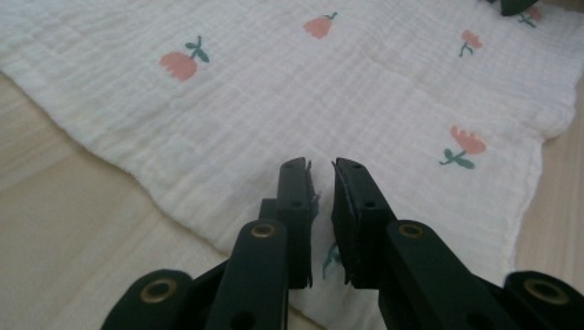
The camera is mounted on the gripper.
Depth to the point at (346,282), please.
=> around 0.098 m
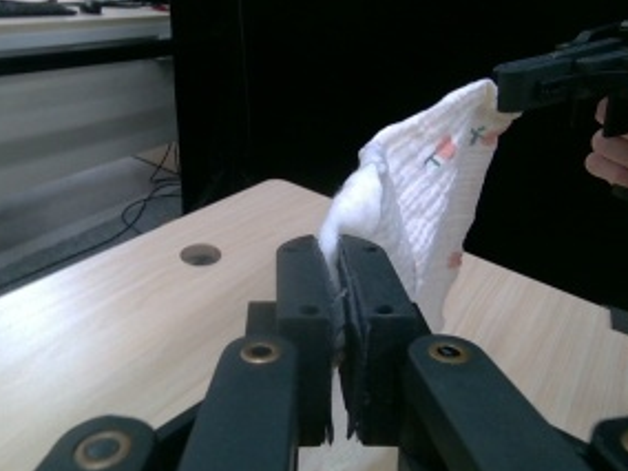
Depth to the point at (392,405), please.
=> around 0.079 m
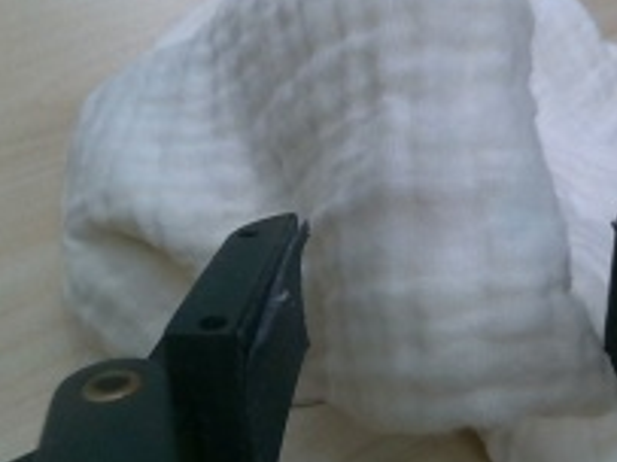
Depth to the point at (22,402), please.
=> around 0.149 m
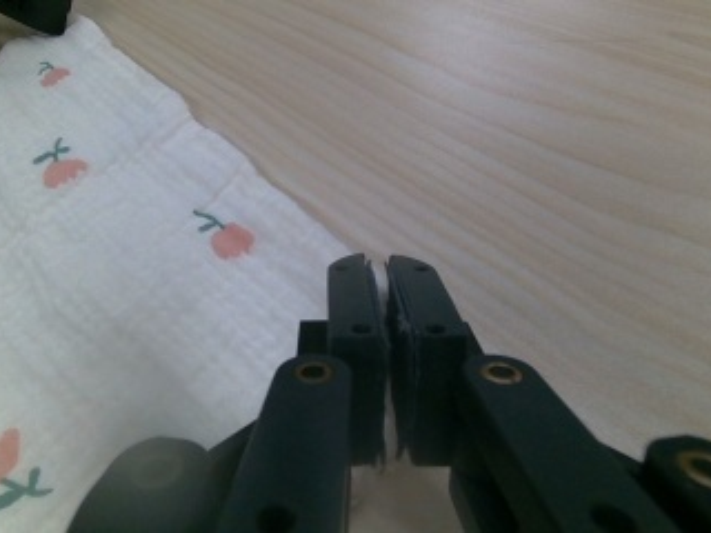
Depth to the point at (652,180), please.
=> around 0.143 m
